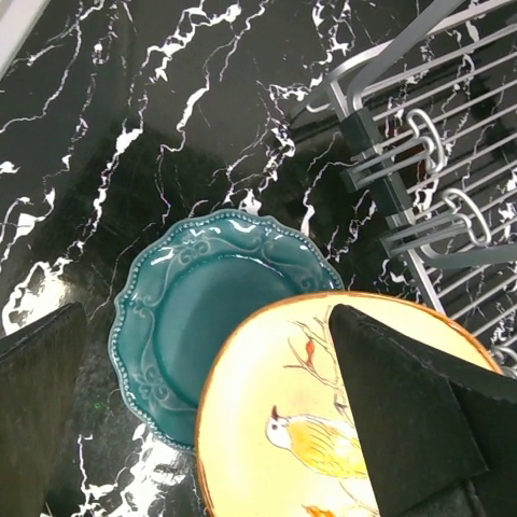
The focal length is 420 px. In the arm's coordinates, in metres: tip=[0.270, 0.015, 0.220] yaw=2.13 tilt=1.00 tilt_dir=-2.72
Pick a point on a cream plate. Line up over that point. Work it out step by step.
Cream plate: pixel (278, 452)
Where the gripper would land: (159, 314)
Error right in the image ~ 0.078 m
Error up in the image ~ -0.092 m
Image right, in the arm's axes = (cos(yaw), sin(yaw)) = (cos(2.13), sin(2.13)) = (-0.531, 0.848)
Image up, in the arm's axes = (-sin(yaw), cos(yaw)) = (-0.848, -0.531)
Move = error right * image right + error up * image up = 0.078 * (-0.531, 0.848) + (-0.092) * (-0.848, -0.531) = (0.037, 0.115) m
New position = tip + move = (0.270, 0.015) + (0.037, 0.115) = (0.307, 0.130) m
Distance to move = sqrt(0.037**2 + 0.115**2) = 0.121 m
Lined up already (within 0.02 m)? 0.121 >= 0.02, so no
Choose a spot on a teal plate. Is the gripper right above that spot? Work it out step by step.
Teal plate: pixel (223, 264)
Where the gripper would land: (159, 314)
Error right in the image ~ 0.055 m
Error up in the image ~ 0.044 m
Image right, in the arm's axes = (cos(yaw), sin(yaw)) = (cos(2.13), sin(2.13)) = (-0.531, 0.848)
Image up, in the arm's axes = (-sin(yaw), cos(yaw)) = (-0.848, -0.531)
Move = error right * image right + error up * image up = 0.055 * (-0.531, 0.848) + 0.044 * (-0.848, -0.531) = (-0.067, 0.023) m
New position = tip + move = (0.270, 0.015) + (-0.067, 0.023) = (0.203, 0.038) m
Distance to move = sqrt((-0.067)**2 + 0.023**2) = 0.071 m
Lined up (within 0.02 m)? 0.071 >= 0.02, so no
